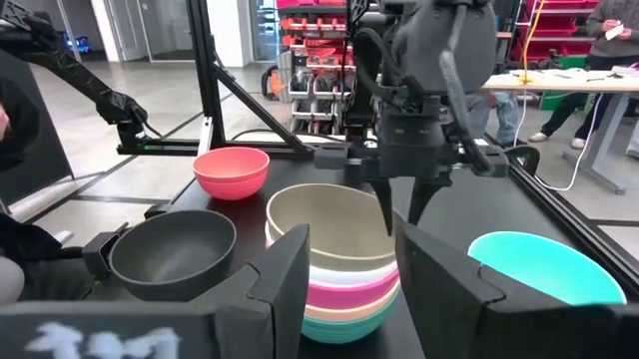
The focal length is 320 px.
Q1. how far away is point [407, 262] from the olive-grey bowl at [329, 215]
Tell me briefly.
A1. Best guess: 31.2 cm.

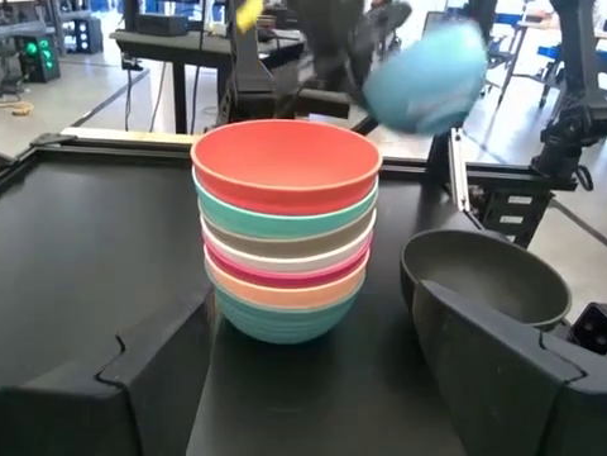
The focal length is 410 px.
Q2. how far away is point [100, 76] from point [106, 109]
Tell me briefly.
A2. Best guess: 145.0 cm.

